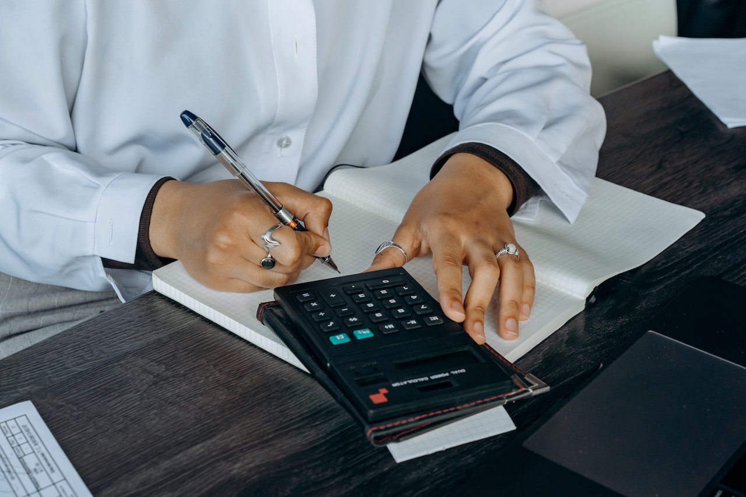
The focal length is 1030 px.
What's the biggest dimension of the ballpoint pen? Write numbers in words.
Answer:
five inches
